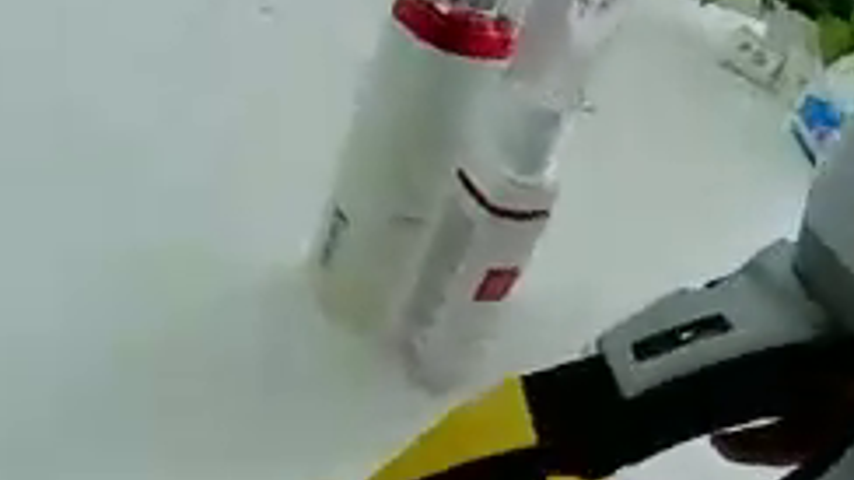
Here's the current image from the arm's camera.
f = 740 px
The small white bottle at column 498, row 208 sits twenty-four centimetres from the camera.
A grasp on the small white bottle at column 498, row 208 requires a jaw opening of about three centimetres.
